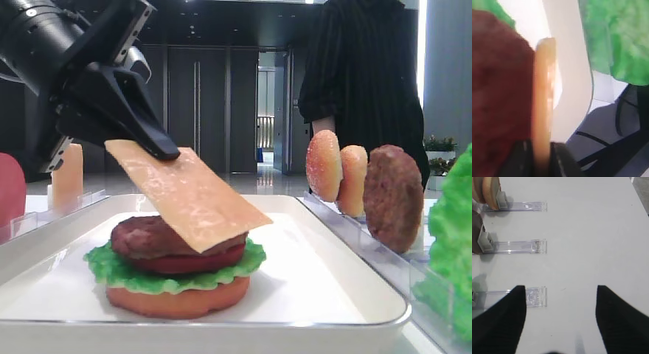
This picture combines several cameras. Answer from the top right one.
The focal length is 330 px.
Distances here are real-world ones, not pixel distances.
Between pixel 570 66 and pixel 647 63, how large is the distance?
0.077 meters

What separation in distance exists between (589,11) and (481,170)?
0.539 feet

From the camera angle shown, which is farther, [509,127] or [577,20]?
[577,20]

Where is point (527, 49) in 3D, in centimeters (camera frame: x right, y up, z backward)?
(-1.6, 1.9, -15.7)

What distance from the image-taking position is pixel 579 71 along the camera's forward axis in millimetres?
261

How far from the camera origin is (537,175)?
0.341ft

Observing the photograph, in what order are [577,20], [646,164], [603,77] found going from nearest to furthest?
1. [577,20]
2. [603,77]
3. [646,164]

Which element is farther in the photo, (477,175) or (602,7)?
(602,7)

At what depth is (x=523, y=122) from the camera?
0.167m

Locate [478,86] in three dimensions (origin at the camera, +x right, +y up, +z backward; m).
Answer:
(-0.035, 0.001, -0.140)

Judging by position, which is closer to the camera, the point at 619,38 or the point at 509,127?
the point at 509,127

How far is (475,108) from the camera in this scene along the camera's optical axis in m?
0.142

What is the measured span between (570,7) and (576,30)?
1.8 cm

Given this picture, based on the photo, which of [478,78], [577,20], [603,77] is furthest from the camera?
[603,77]

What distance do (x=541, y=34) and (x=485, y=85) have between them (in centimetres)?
10.4

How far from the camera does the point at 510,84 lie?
0.154 metres

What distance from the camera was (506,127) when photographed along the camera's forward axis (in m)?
0.158

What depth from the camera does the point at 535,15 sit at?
227mm

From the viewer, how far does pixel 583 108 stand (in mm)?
271

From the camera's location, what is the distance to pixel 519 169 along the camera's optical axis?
0.310 ft

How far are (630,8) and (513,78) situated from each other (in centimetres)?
15.0

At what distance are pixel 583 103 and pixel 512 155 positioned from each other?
0.172m

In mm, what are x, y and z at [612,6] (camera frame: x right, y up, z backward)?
(42, 67, -272)
